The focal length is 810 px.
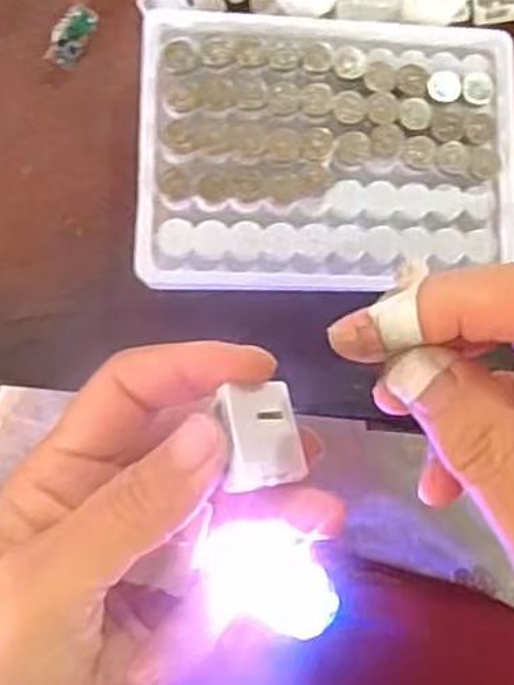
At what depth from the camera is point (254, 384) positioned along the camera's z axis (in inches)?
8.39

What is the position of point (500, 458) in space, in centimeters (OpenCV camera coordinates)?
(5.2, 2.5, 17.2)

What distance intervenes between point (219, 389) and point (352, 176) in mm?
104

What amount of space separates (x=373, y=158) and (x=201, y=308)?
80mm

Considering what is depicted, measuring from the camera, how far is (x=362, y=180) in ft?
0.91

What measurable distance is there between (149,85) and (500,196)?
12.8 cm

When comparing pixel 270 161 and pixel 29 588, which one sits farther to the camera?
pixel 270 161

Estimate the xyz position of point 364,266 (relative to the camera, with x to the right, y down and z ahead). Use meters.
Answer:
(0.037, -0.026, 0.274)

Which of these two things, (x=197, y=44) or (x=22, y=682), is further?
(x=197, y=44)

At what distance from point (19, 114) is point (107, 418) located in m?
0.13

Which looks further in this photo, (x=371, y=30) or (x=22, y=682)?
(x=371, y=30)

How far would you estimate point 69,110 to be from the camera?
0.29 meters

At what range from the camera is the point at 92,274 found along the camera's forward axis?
0.952ft

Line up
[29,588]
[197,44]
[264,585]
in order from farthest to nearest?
[197,44], [264,585], [29,588]

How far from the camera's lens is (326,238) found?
0.896ft

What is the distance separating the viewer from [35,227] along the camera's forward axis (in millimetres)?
289

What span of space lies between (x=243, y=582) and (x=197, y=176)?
0.13 metres

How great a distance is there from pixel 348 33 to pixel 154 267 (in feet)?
0.35

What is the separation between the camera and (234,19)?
27.7 cm

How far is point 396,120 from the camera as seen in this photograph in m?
0.27

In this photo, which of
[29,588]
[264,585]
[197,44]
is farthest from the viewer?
[197,44]

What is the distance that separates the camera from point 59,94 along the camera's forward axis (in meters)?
0.29

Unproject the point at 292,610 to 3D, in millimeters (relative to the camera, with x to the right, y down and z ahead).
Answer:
(10, 74, 231)
